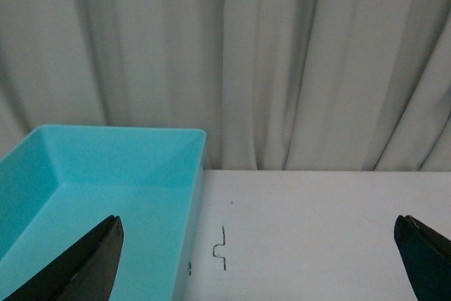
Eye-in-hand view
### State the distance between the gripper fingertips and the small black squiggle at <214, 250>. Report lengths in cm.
Roughly 34.7 cm

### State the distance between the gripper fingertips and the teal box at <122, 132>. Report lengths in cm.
Roughly 41.1 cm

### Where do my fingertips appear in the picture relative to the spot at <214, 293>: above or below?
Above

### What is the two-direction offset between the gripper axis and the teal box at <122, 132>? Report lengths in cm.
15.1 cm to the left, 15.3 cm down

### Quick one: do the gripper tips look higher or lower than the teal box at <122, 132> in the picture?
Lower

